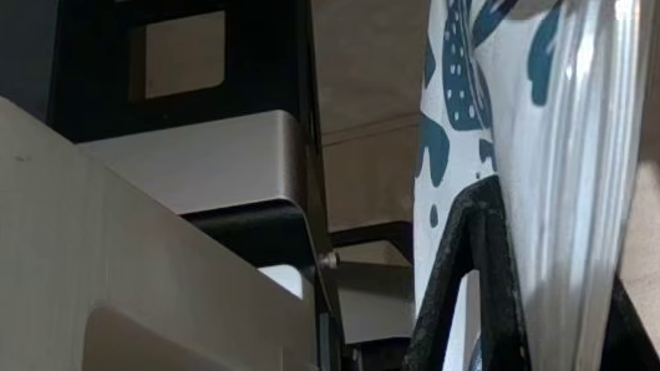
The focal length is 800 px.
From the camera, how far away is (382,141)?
1.147 m

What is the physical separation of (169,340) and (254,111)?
196 millimetres

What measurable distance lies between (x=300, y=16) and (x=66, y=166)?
266mm

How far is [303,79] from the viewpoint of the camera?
438 mm

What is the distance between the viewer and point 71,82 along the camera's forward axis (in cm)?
47.7

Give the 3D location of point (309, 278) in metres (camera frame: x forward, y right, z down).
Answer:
(0.405, -0.009, 0.046)

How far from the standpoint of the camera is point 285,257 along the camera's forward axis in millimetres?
411

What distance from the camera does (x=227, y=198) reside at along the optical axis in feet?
1.347

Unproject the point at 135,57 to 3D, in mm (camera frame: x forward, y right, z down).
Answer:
(476, -107, -71)

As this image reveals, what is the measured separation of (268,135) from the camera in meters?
0.419

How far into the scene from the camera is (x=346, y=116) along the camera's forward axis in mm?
1188

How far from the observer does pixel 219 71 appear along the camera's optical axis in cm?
45.7

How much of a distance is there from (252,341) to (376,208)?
2.635 feet

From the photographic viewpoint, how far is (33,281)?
0.193 meters

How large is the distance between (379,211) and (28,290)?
928 mm

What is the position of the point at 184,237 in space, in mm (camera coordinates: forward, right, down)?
(276, -47, 17)

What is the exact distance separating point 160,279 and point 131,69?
0.801 ft
